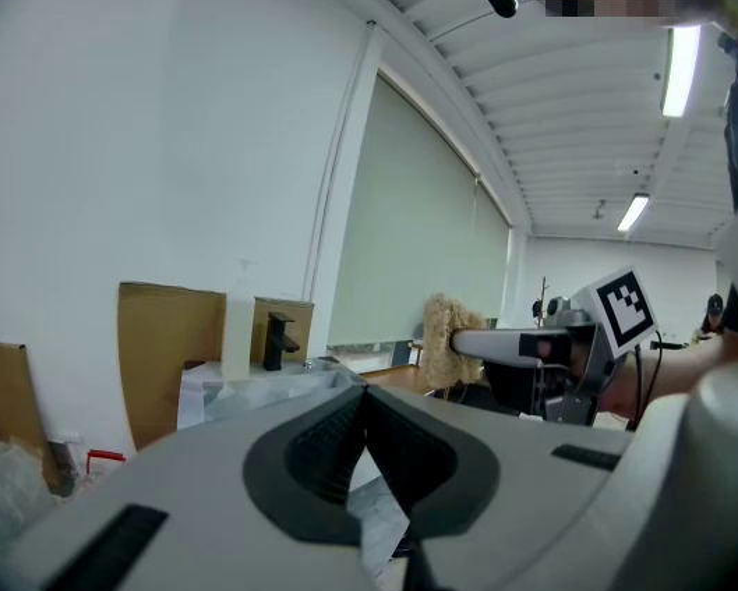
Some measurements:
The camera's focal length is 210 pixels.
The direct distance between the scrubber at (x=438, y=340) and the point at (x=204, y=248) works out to 26.4 in.
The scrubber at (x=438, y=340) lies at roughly 7.4 in from the camera.
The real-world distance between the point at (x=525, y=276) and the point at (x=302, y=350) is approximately 185.6 in.
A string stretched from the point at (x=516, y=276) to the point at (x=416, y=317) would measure 128.7 in.
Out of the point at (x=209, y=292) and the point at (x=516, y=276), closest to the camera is the point at (x=209, y=292).
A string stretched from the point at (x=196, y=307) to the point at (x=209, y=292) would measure 2.4 in.
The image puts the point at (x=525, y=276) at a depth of 151.2 in.
